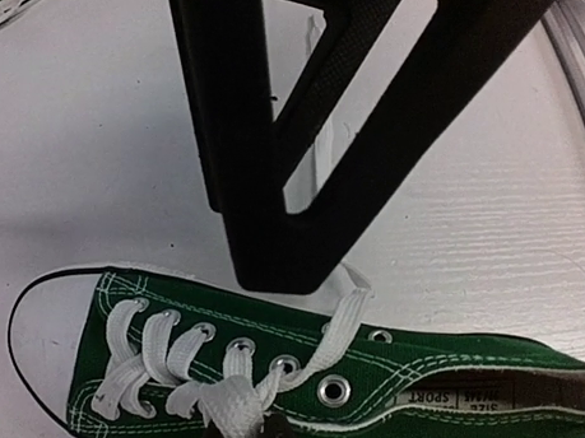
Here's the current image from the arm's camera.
Say the depth of pixel (119, 261).

About 8.8in

Depth of pixel (184, 390) from the viewer?

About 5.1in

How much distance separates the camera from pixel (126, 27)?

About 12.4in

